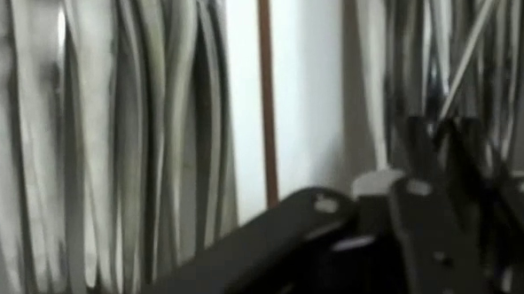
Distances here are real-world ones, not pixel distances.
Question: need distance the spot at pixel 426,263 to the spot at pixel 131,278
Answer: Roughly 15.2 centimetres

Question: Distance of the spot at pixel 275,97 from the lens?
Answer: Roughly 16.3 centimetres

Question: Could you estimate how far the spot at pixel 426,263 is from the camera?
Answer: Roughly 9.7 centimetres

Question: What's the front-to-back distance from the spot at pixel 375,83 to the spot at pixel 99,207, relative to the camera?
Answer: Roughly 4.2 centimetres

Question: How far is the spot at pixel 481,114 from me, looking through this camera?
Answer: Roughly 17.8 centimetres

Question: What's the distance to the spot at pixel 322,19 from the camera position?
Answer: Roughly 16.8 centimetres

Question: Checking: how far is the spot at pixel 131,278 from my camera right now?
Answer: Roughly 23.0 centimetres

Question: In three-dimensional space, how far apart are the spot at pixel 322,19 and the spot at pixel 99,207?
Answer: Roughly 10.2 centimetres

